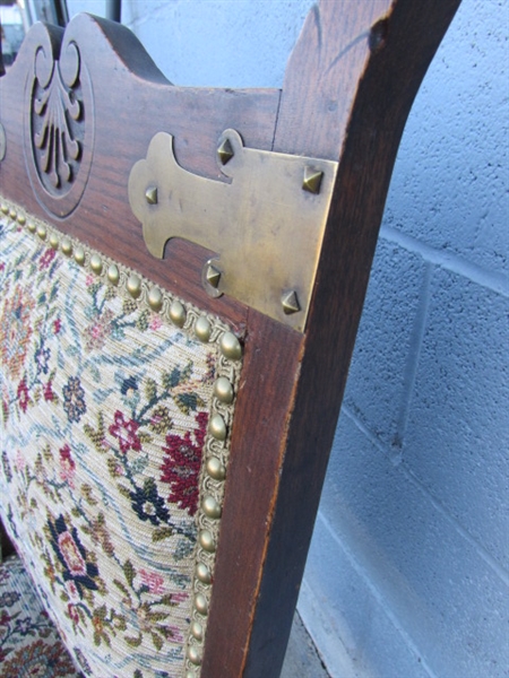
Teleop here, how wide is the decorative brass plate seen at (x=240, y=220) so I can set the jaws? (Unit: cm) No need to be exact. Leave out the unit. 11
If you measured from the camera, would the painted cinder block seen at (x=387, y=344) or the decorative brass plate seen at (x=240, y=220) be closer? decorative brass plate
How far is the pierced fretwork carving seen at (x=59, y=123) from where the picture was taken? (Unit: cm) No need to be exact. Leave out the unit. 59
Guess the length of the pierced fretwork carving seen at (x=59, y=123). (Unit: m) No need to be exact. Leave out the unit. 0.14
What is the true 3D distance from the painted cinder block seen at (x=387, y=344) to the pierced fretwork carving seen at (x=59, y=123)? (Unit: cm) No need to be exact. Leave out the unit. 37
